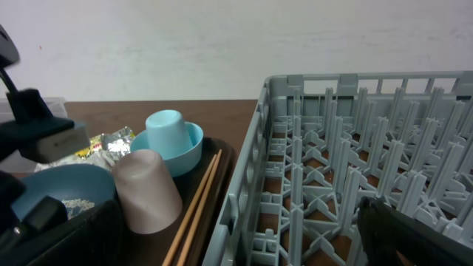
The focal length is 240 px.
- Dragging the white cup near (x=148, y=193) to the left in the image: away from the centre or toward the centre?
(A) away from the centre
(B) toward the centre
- A
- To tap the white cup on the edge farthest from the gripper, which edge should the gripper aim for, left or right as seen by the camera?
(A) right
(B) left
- B
